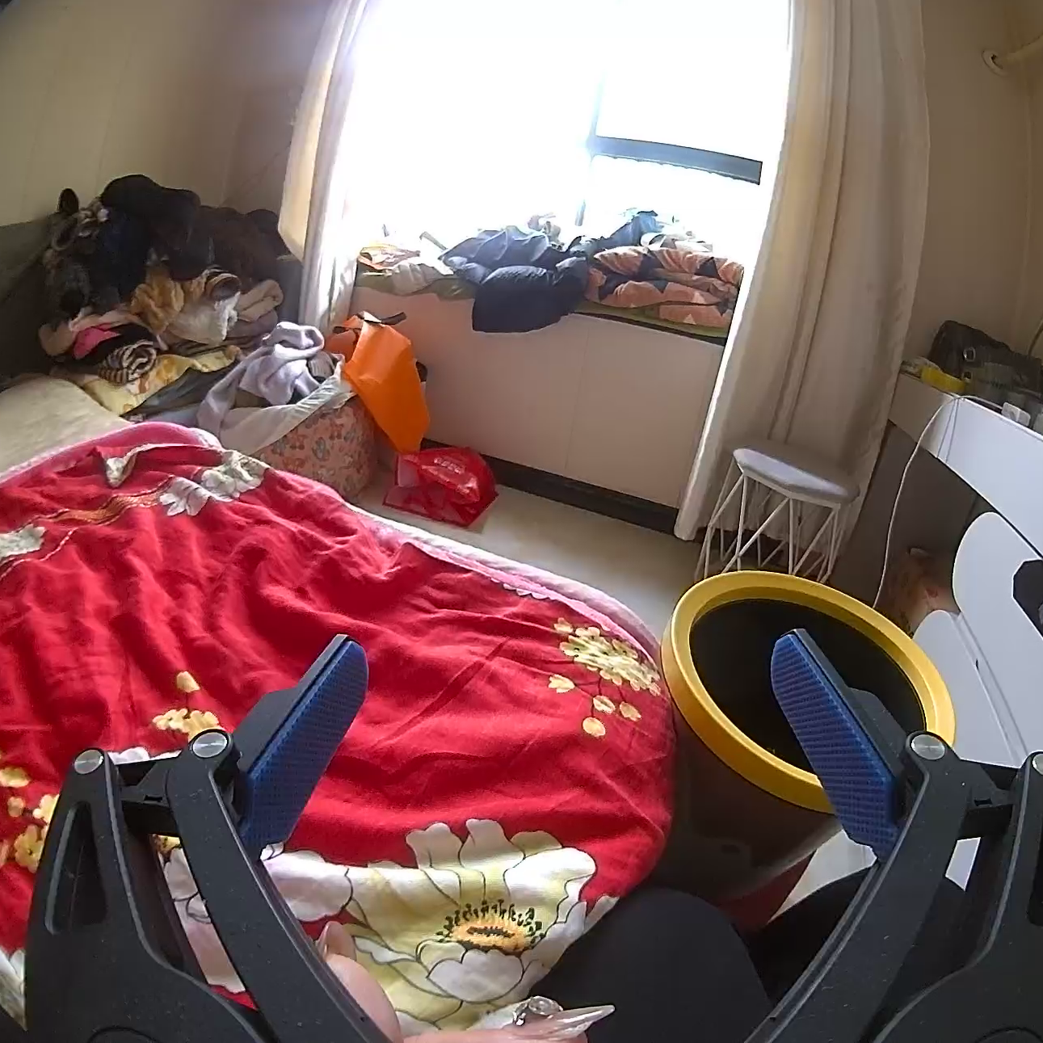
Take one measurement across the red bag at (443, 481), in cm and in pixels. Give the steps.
Physical span ≈ 34.5 cm
Edges: (395, 468), (495, 496)
Span in pixels = √((495 - 395)² + (496 - 468)²) = 104 px
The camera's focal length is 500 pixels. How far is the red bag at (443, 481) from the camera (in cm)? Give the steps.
Distance from the camera = focal length × physical span / span in pixels = 500 × 34.5 / 104 = 165.9 cm
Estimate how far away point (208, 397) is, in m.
1.19
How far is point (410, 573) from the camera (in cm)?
39.4
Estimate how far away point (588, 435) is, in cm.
161.6
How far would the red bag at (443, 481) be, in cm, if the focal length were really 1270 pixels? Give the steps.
Distance from the camera = focal length × physical span / span in pixels = 1270 × 34.5 / 104 = 421.3 cm
